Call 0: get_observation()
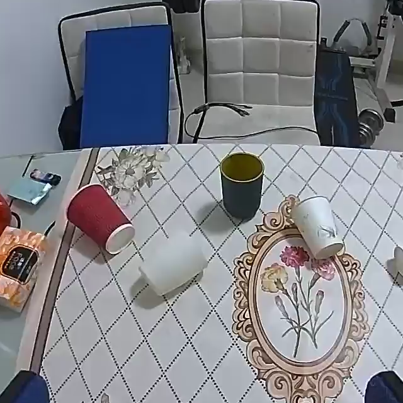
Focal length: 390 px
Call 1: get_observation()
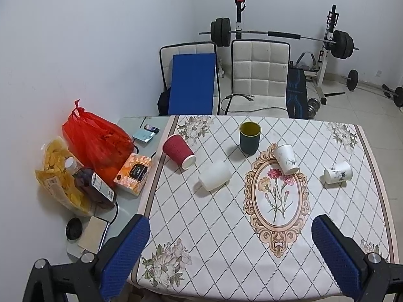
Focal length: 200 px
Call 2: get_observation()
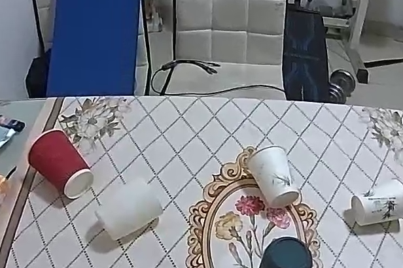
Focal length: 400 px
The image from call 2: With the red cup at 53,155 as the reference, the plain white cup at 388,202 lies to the right in the picture.
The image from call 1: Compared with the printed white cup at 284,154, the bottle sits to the left in the photo.
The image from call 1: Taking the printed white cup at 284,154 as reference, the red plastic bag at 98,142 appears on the left side in the photo.
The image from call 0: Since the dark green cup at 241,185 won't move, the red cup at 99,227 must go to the right in the image to meet it.
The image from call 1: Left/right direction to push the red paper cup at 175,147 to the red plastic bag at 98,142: left.
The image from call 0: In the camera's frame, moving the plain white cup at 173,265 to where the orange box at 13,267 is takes 28.7 centimetres left, 0.4 centimetres down and 2.4 centimetres forward.
